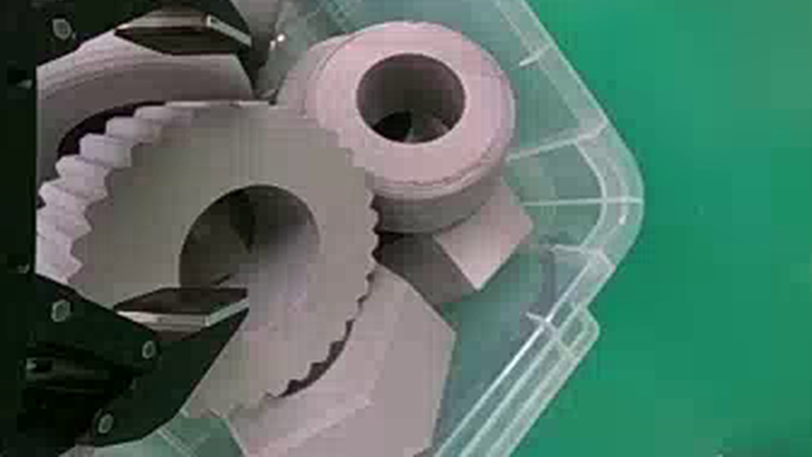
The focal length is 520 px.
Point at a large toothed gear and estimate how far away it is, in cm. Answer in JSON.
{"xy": [187, 153], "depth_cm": 16.0}
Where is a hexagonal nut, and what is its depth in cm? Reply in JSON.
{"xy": [363, 414], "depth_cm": 19.0}
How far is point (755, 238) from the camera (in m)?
0.518
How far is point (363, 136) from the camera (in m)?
0.227
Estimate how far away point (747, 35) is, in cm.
55.3
